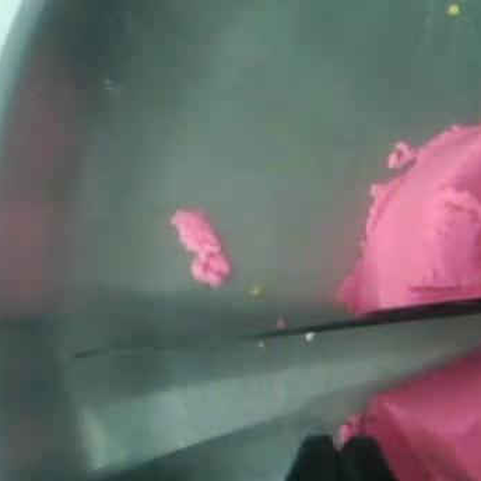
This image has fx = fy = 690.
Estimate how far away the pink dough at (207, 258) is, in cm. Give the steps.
True span ≈ 1.5 cm
Edges: (189, 212), (218, 286)
Span in the image = sqrt((218 - 189)^2 + (286 - 212)^2) = 79 px
Depth = focal length * true span / span in the image = 690 * 1.5 / 79 = 13.1 cm
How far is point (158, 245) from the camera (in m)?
0.125
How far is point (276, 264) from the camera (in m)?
0.130
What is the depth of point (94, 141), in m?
0.119
